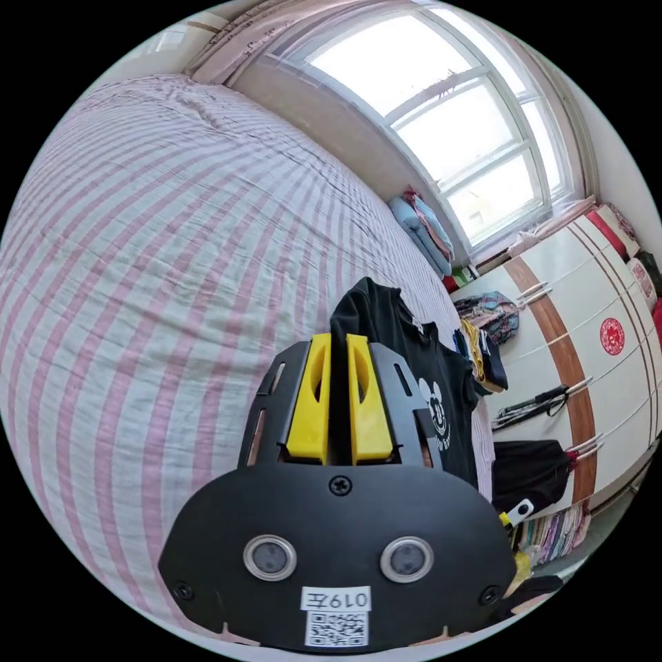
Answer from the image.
Question: Does pixel (405, 198) lie farther from the camera than pixel (314, 225)? (yes/no)
Answer: yes

Question: Is it pixel (433, 307) or pixel (422, 182) that's closer to the camera?
Answer: pixel (433, 307)

Question: distance pixel (372, 246) and pixel (451, 364)
Answer: approx. 43.7 cm

Question: Is pixel (372, 246) or pixel (307, 318) the nearer one?
Answer: pixel (307, 318)

Question: Give me the depth of pixel (451, 364).
Answer: approx. 55.5 cm

